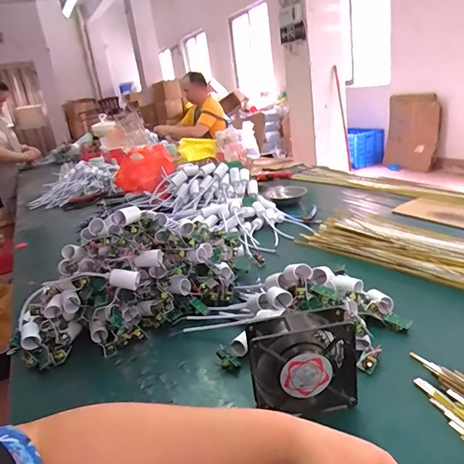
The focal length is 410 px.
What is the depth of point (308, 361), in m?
0.456
